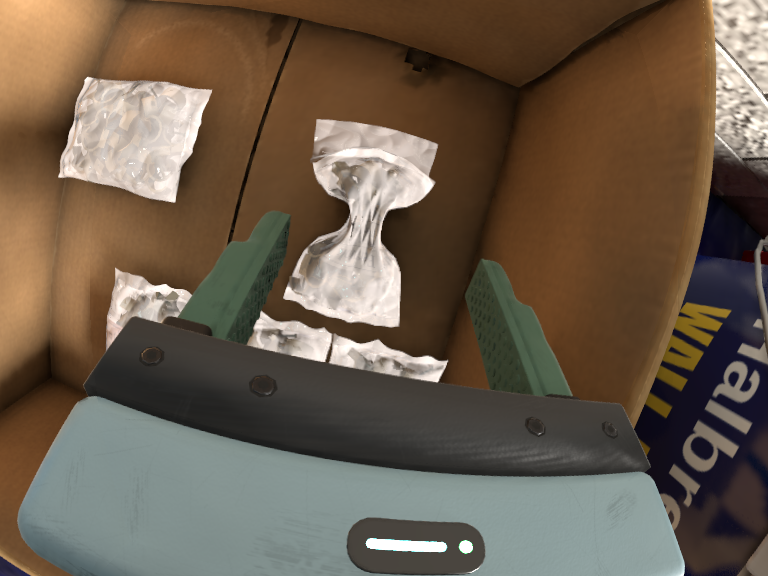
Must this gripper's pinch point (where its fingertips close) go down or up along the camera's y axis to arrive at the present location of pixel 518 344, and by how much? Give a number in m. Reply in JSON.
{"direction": "down", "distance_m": 0.030}

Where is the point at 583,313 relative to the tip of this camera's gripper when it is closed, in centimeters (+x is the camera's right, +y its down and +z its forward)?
(9.6, 2.5, 1.0)

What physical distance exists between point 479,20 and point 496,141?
117 millimetres

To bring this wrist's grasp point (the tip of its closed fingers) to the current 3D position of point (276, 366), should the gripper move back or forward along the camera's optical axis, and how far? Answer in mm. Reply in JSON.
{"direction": "back", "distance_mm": 90}

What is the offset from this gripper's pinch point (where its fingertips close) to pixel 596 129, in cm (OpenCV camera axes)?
(12.1, -7.8, 2.4)

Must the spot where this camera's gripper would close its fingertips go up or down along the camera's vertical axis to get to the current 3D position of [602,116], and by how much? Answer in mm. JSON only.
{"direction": "up", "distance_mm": 84}

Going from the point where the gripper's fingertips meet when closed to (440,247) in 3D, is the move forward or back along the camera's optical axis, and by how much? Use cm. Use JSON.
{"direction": "forward", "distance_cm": 16.0}

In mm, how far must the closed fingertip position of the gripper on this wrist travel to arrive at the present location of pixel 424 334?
185

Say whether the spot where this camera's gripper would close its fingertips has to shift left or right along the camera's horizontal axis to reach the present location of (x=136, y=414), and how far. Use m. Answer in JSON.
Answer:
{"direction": "left", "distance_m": 0.037}

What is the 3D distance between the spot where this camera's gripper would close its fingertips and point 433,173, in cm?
17.4

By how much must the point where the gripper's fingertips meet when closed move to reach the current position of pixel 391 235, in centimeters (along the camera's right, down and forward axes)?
(0.7, -3.0, 15.3)

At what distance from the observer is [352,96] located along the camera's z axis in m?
0.279

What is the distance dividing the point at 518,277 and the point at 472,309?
0.101 meters

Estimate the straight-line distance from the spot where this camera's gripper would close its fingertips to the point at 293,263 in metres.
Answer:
0.165

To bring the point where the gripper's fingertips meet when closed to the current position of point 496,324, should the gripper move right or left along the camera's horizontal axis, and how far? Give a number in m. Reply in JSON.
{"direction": "right", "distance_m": 0.039}

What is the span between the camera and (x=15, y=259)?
0.690 feet

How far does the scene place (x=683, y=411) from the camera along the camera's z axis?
15.0 cm

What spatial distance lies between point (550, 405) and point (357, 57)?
0.303m

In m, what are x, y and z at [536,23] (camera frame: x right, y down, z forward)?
(0.097, -0.169, 0.183)

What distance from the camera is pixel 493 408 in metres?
0.066
